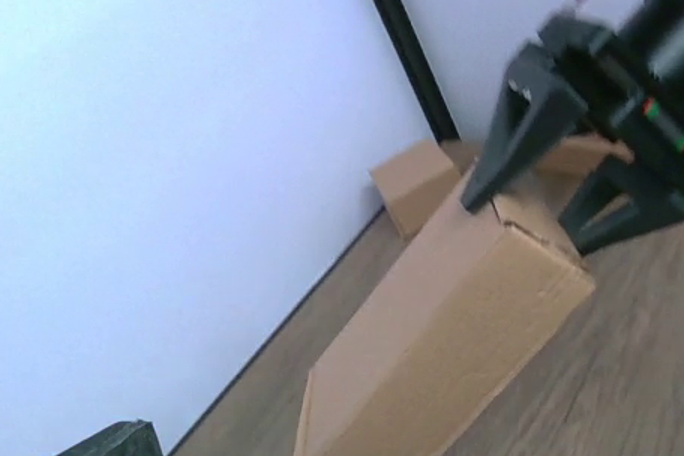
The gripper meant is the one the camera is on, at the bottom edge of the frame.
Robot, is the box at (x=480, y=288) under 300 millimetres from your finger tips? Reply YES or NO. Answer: YES.
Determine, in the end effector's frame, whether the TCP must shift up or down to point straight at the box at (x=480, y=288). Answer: Down.
